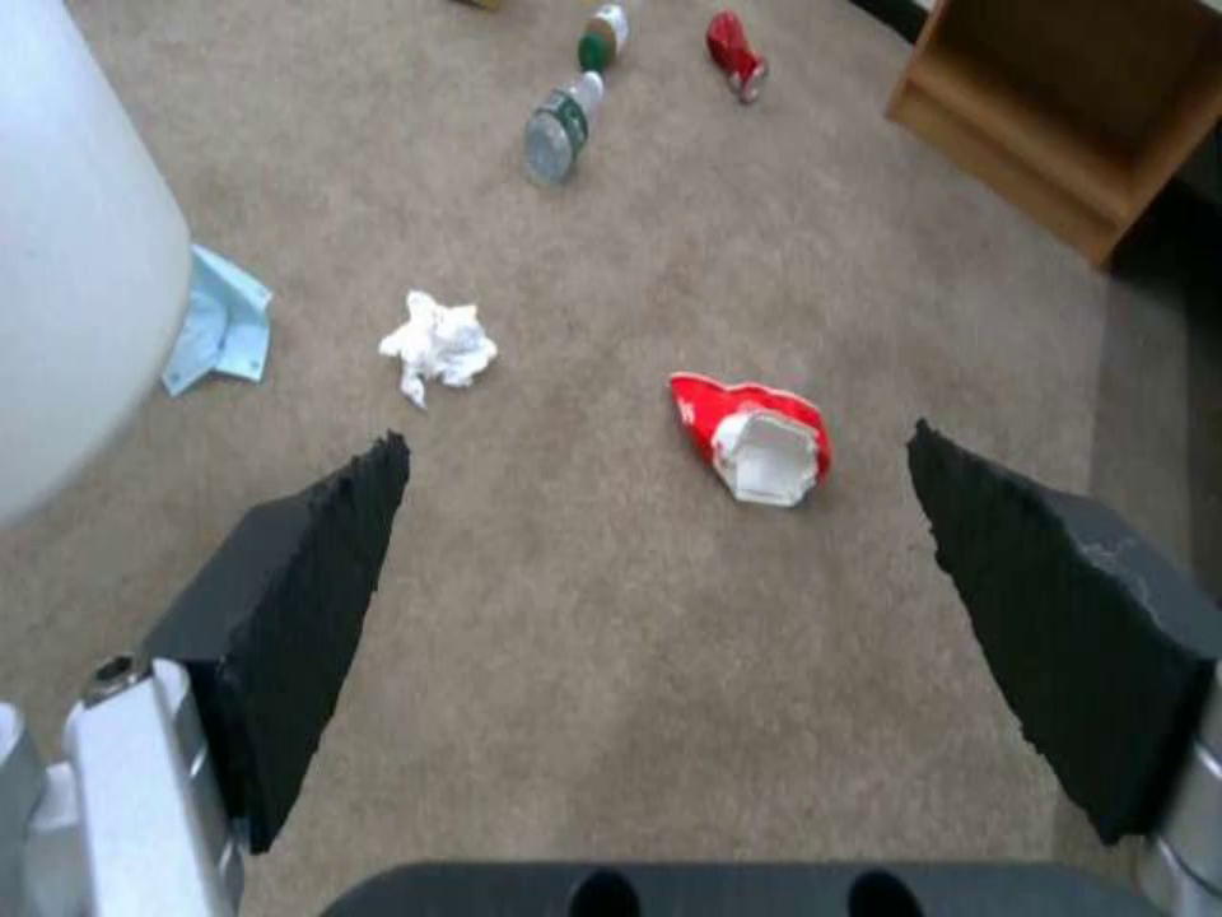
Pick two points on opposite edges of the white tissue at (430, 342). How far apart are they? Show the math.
Physical size ≈ 7.5 cm
Endpoints: (401, 359), (477, 317)
Apparent size = √((477 − 401)² + (359 − 317)²) = 87 px
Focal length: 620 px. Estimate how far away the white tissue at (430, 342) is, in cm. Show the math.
Distance = focal length × physical size ÷ apparent size = 620 × 7.5 ÷ 87 = 53.4 cm
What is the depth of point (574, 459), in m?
0.57
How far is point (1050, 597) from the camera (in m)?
0.09
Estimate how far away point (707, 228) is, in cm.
79.7
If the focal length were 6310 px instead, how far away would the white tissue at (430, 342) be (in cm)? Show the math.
Distance = focal length × physical size ÷ apparent size = 6310 × 7.5 ÷ 87 = 544.0 cm
